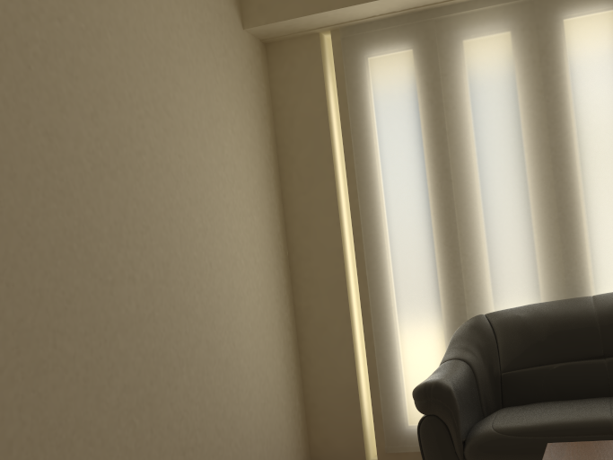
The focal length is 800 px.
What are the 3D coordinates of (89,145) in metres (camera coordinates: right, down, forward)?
(-0.82, -0.32, 3.11)

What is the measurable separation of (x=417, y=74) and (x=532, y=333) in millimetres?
1615

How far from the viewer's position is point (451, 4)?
4.46 meters

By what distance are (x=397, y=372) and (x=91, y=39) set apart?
244 cm

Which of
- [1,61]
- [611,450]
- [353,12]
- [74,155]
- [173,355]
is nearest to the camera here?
[611,450]

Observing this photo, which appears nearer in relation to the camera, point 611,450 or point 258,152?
point 611,450

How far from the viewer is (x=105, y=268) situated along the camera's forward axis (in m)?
3.10

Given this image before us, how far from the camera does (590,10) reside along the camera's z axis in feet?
13.7

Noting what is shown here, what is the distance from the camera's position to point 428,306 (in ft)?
14.6

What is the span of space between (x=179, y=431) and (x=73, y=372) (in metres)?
0.74

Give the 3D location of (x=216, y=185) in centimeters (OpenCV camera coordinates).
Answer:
(-45, -22, 405)

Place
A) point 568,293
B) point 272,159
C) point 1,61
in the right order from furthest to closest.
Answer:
point 272,159
point 568,293
point 1,61

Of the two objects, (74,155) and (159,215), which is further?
(159,215)

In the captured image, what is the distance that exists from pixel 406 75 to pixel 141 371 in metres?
2.31

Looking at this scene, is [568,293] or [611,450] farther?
[568,293]

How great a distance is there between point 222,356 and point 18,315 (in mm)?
1380

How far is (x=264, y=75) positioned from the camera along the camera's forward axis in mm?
4809

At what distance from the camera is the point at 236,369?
3983 millimetres

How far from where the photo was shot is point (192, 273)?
371 centimetres

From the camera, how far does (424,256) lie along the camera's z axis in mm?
4474

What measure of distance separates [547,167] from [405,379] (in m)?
1.42

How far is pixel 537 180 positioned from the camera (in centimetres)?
426

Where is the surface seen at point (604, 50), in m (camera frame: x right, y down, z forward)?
(1.57, -0.95, 4.15)
